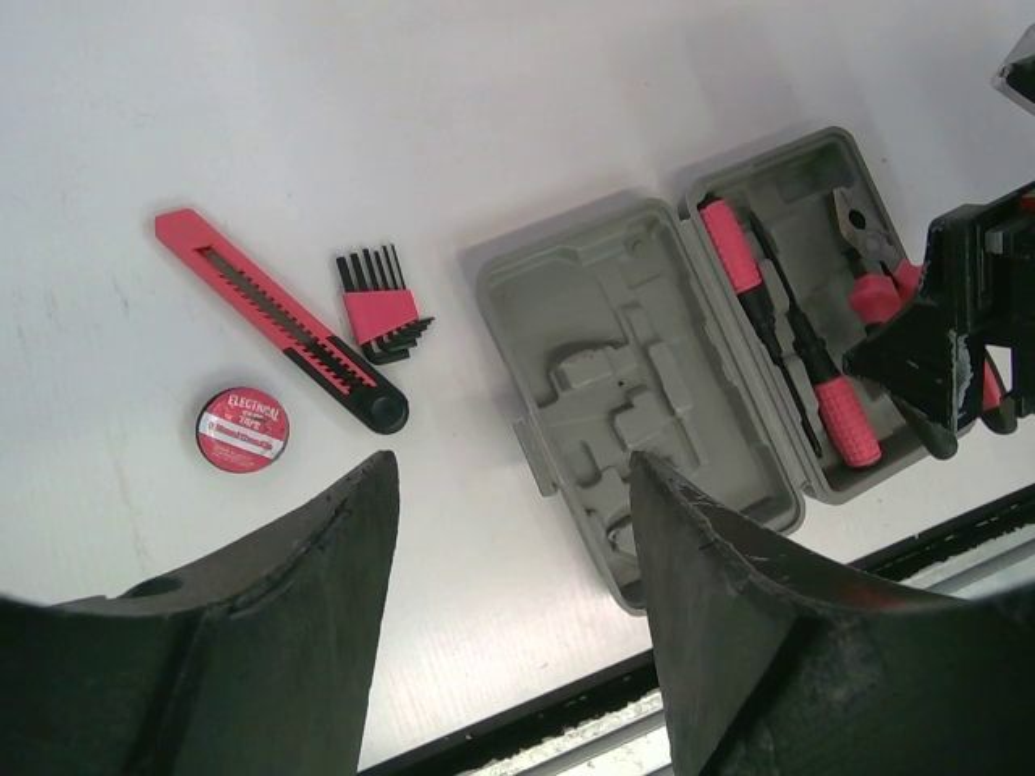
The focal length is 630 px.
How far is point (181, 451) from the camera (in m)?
0.31
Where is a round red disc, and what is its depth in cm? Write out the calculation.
Position in the image: (243, 427)
Edges: (196, 430), (288, 430)
Size in pixels = 288 - 196 = 92 px
Physical size ≈ 4.3 cm
Depth = focal length · physical size / size in pixels = 630 · 4.3 / 92 = 29.4 cm
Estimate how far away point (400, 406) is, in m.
0.32
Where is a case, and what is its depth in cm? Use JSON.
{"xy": [631, 348], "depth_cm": 34.8}
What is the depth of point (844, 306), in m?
0.38
